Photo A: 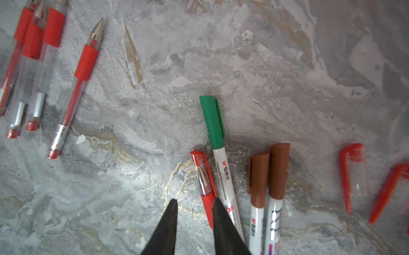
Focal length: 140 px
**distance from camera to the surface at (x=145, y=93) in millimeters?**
Estimated at 131mm.

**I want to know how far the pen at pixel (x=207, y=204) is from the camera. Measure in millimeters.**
Estimated at 123mm.

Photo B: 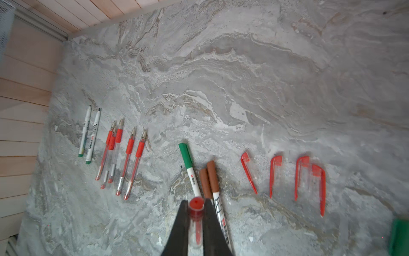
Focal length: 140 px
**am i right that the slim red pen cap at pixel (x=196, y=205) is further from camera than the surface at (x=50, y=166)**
Nope

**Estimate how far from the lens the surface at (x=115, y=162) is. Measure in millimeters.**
324mm or so.

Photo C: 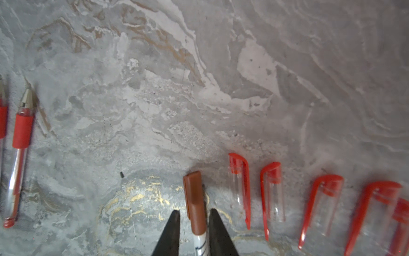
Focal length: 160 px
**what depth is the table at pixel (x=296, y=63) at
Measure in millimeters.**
It's roughly 100mm from the lens.

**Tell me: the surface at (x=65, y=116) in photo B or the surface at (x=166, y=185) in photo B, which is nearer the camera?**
It's the surface at (x=166, y=185) in photo B.

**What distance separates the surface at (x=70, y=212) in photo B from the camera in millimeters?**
Close to 374mm.

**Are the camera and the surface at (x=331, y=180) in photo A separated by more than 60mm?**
Yep

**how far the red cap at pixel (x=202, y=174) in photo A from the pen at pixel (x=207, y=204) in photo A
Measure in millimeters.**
Estimated: 24mm.

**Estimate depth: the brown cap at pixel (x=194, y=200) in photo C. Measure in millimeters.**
Approximately 108mm.

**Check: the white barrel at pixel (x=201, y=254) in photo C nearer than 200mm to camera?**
Yep

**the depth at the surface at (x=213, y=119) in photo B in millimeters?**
I'd estimate 234mm.

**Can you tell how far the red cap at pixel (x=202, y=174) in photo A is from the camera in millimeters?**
Estimated at 124mm.

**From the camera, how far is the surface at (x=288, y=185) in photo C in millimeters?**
It's 108mm away.

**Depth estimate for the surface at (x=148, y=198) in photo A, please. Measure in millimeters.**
It's roughly 141mm from the lens.

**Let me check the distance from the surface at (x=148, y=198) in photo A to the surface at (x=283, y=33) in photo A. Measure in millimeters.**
Just about 179mm.

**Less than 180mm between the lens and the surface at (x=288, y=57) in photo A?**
Yep

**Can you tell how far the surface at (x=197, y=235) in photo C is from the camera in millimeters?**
Maybe 110mm.

